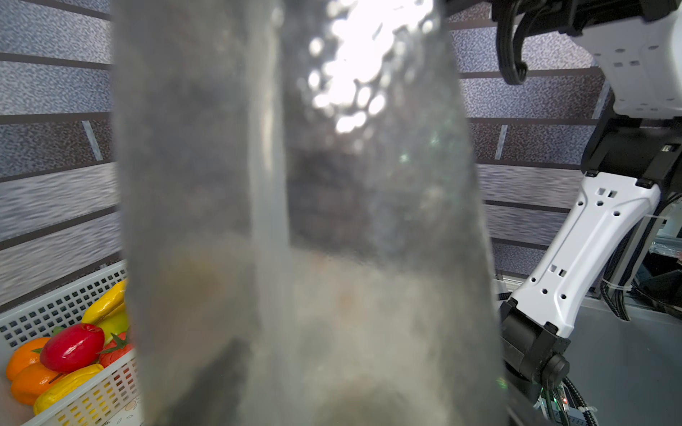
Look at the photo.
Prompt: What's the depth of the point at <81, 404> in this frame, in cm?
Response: 30.4 cm

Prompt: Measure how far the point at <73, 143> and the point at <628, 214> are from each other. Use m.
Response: 0.871 m

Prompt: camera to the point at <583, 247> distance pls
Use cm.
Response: 28.8 cm

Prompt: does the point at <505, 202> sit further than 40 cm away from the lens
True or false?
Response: True

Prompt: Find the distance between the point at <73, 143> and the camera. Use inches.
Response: 18.4 in

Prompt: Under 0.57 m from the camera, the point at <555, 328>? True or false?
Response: True

